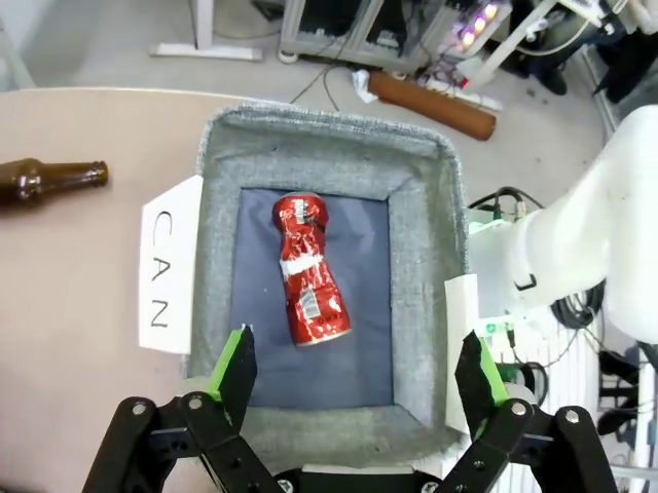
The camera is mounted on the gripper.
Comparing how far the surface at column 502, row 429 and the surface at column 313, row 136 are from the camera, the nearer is the surface at column 502, row 429.
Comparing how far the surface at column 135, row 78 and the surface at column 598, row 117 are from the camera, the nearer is the surface at column 135, row 78.
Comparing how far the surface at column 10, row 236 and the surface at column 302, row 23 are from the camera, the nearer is the surface at column 10, row 236.
